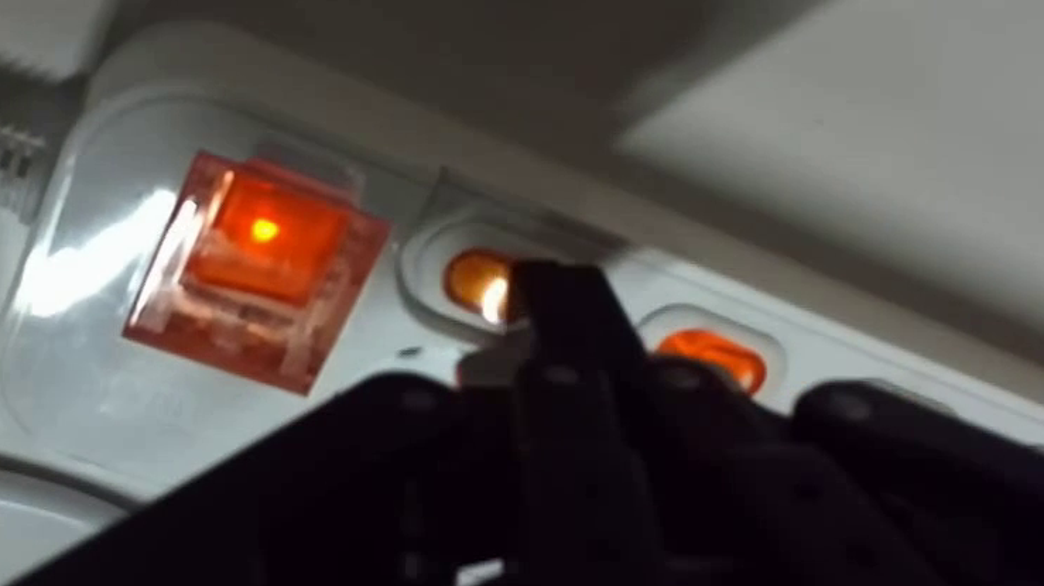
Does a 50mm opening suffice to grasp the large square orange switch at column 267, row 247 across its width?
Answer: Yes
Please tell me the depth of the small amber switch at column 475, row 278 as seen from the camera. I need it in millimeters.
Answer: 171mm
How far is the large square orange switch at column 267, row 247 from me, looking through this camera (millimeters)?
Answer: 164mm
